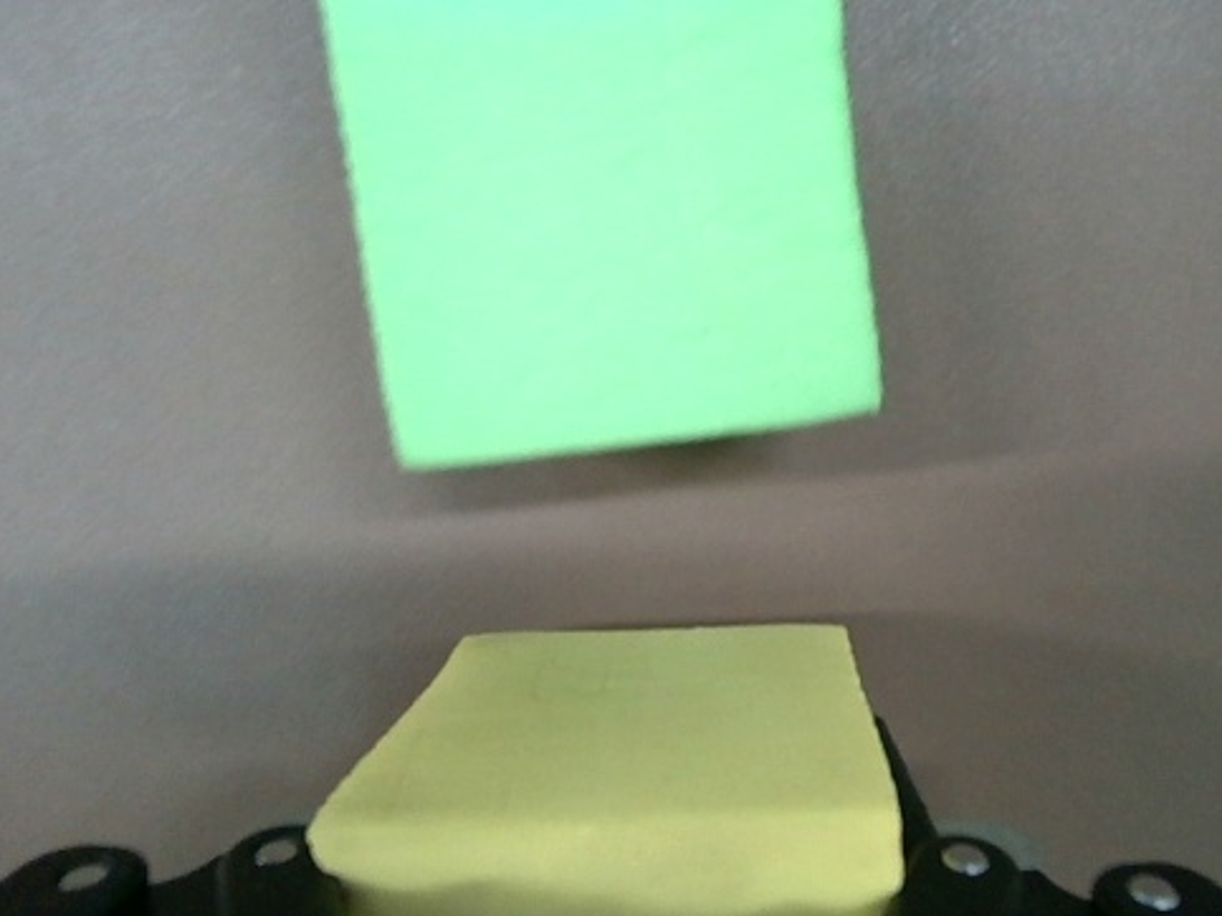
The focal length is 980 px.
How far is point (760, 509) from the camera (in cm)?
17.4
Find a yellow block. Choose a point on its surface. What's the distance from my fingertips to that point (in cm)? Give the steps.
Where the fingertips would meet: pixel (652, 786), depth ≈ 16.4 cm
Yellow block: pixel (608, 821), depth ≈ 10.5 cm
Forward = object depth - fingertip depth = 10.5 - 16.4 = -5.9 cm
Right of the fingertips ≈ -0.1 cm
Down from the fingertips ≈ -1.9 cm
Straight-line distance = √(forward² + right² + down²) = √((-5.9)² + (-0.1)² + (-1.9)²) = 6.2 cm
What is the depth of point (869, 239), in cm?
16.6
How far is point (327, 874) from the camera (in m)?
0.108
